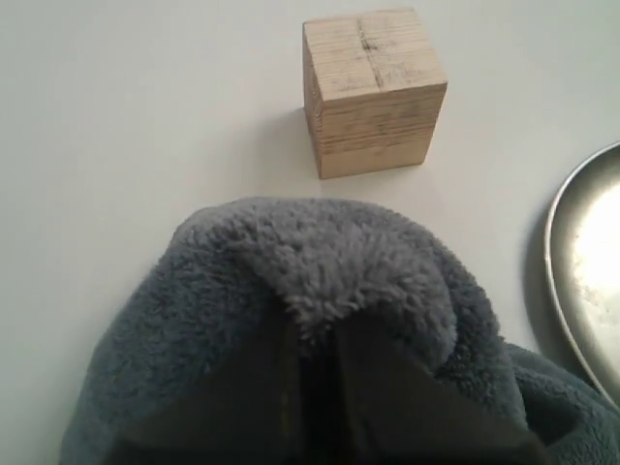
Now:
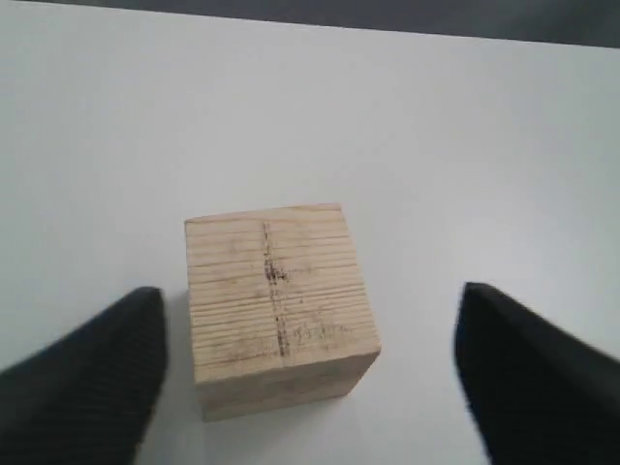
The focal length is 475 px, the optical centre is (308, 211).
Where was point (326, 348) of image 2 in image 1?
[409, 82]
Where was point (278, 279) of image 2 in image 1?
[372, 49]
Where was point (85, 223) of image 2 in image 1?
[220, 71]
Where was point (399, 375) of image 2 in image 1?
[465, 151]
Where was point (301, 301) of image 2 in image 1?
[389, 59]
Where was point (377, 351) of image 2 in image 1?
[445, 83]
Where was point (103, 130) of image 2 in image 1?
[222, 15]
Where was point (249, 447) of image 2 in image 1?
[354, 191]
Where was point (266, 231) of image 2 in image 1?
[360, 24]
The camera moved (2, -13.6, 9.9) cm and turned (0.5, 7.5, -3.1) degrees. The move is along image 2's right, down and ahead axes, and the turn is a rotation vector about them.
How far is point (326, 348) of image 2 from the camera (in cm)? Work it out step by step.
Match in image 1: (409, 82)
Lens distortion: small
With the camera's turn undone = (409, 82) rotated by (-0.5, -7.5, 3.1) degrees = (352, 93)
Disparity in y = 93 - 348 = -255 px
Pixels from centre = 93 - 211 = -118 px
Depth = (focal length * move down - pixels from centre * move ahead) / disparity = (475 * (-13.6) - (-118) * 9.9) / (-255) = (-6460 - (-1168.2)) / (-255) = -5291.8 / (-255) = 20.8 cm
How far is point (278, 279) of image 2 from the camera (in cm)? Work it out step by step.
Match in image 1: (372, 49)
Lens distortion: small
With the camera's turn undone = (372, 49) rotated by (-0.5, -7.5, 3.1) degrees = (318, 57)
Disparity in y = 57 - 279 = -222 px
Pixels from centre = 57 - 211 = -154 px
Depth = (focal length * move down - pixels from centre * move ahead) / disparity = (475 * (-13.6) - (-154) * 9.9) / (-222) = (-6460 - (-1524.6)) / (-222) = -4935.4 / (-222) = 22.2 cm
